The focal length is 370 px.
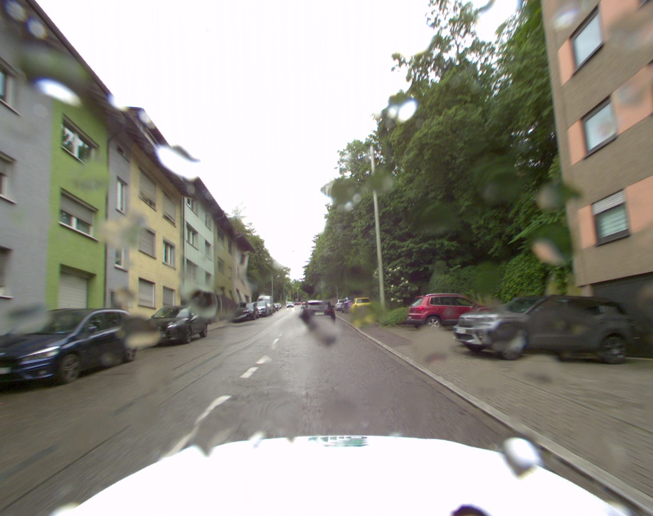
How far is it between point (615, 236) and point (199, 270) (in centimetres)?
2532

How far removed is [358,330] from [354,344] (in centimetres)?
557

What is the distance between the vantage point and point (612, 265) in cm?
1021

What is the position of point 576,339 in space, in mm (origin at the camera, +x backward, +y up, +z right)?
(-8470, -1912, 5939)

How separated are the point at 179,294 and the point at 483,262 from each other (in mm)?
19330

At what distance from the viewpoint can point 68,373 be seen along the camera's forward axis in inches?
305

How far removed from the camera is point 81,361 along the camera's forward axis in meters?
8.24

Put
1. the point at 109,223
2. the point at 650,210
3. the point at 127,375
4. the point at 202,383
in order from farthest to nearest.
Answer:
the point at 109,223 → the point at 650,210 → the point at 127,375 → the point at 202,383

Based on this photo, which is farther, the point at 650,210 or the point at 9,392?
the point at 650,210

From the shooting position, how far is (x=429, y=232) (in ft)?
66.8

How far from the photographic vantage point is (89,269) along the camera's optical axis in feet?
46.9

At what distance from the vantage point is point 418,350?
33.6 feet

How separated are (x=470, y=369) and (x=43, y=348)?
874cm

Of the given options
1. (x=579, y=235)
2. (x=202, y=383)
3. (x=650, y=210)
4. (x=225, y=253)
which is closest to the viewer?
(x=202, y=383)

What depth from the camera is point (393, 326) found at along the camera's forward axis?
18774 mm

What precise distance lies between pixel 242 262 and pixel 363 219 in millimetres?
27273

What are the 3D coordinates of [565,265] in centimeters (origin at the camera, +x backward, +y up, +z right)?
(-1473, -34, 967)

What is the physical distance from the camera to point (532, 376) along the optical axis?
6.45 meters

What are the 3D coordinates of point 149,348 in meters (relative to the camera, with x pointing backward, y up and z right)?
(-14.16, -3.51, -6.89)

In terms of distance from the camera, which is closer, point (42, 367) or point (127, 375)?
point (42, 367)

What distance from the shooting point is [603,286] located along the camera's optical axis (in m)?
10.6

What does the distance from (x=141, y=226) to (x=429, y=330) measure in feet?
50.1

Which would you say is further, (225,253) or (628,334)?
(225,253)
